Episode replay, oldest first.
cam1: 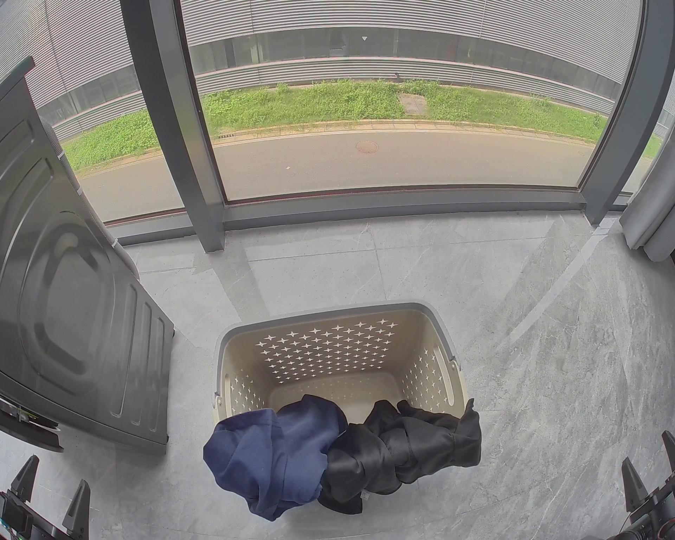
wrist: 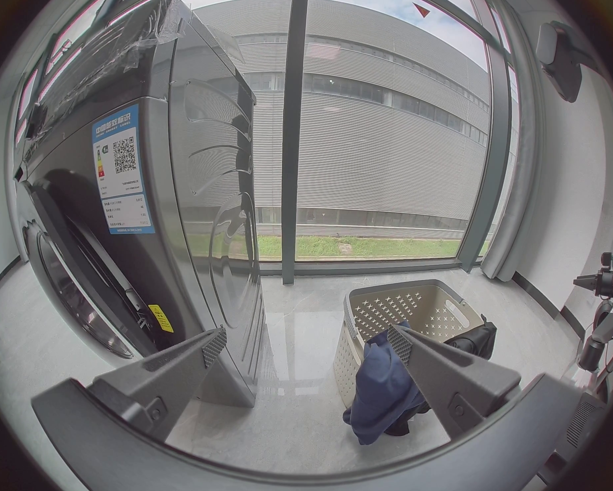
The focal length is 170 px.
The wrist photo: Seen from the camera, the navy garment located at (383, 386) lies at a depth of 22 cm.
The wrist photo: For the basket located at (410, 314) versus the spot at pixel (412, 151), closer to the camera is the basket located at (410, 314).
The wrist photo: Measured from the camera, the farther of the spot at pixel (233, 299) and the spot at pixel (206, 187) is the spot at pixel (233, 299).
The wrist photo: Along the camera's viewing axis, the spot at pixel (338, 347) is 51 cm out.
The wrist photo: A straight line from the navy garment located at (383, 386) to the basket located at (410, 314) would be 42 cm long.
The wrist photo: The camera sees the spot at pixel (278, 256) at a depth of 105 cm.
